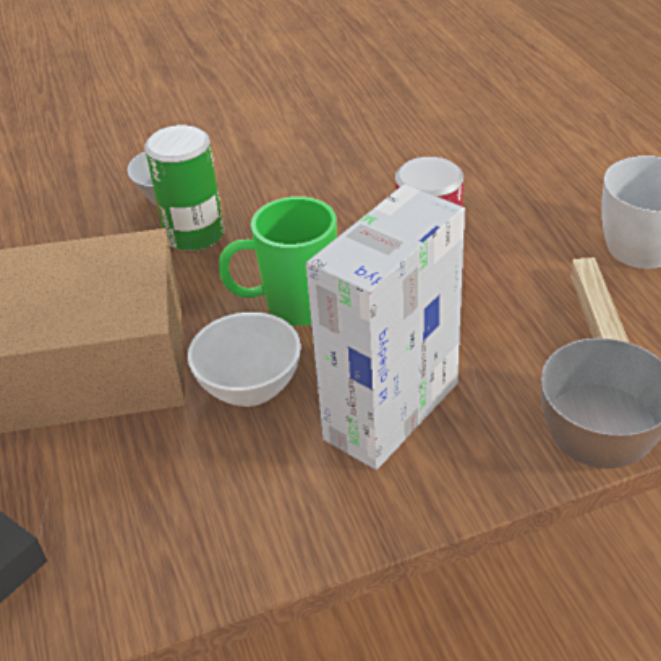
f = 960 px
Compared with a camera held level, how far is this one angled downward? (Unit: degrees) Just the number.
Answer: 43
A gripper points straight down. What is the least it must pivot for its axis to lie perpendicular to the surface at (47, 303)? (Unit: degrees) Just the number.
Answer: 0
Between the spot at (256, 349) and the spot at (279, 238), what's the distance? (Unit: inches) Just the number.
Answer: 5
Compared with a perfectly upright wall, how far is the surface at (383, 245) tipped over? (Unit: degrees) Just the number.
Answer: 90
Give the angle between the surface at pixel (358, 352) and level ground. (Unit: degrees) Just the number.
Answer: 90
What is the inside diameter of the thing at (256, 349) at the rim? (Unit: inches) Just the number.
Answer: 4
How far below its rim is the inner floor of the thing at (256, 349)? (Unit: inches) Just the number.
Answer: 2
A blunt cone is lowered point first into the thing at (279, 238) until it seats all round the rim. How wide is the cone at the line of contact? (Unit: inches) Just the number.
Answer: 3
